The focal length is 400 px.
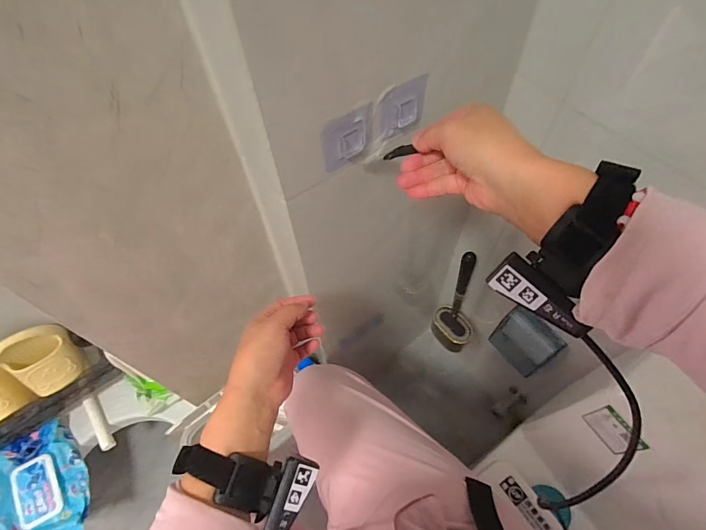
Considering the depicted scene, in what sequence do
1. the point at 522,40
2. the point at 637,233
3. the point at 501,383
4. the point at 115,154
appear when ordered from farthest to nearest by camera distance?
the point at 501,383 > the point at 522,40 > the point at 115,154 > the point at 637,233

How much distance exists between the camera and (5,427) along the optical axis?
775mm

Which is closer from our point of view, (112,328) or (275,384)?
(275,384)

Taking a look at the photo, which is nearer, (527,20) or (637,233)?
(637,233)

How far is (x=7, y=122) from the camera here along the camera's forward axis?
0.279 m

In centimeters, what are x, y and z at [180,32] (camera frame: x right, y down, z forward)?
(-13.2, -17.9, 30.5)

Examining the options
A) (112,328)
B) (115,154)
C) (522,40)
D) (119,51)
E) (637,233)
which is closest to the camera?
(637,233)

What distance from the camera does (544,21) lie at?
41.1cm

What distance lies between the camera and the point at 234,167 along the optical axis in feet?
1.393

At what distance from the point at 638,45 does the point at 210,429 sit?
19.23 inches

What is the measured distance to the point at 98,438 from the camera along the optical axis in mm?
816

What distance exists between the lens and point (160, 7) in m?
0.288

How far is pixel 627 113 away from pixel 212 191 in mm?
424

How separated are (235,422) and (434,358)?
789 millimetres

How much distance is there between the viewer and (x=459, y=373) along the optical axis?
1.020 metres

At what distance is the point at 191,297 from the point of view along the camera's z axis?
20.78 inches

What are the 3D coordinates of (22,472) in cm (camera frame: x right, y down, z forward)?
(-63.6, 40.0, 76.6)

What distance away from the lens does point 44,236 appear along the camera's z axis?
351 millimetres

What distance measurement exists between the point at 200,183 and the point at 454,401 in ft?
2.884

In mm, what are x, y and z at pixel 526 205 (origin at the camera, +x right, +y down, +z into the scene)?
(111, -38, 255)

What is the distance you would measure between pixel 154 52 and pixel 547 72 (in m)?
0.389

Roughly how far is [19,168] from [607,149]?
1.744ft

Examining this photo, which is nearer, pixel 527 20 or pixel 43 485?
pixel 527 20
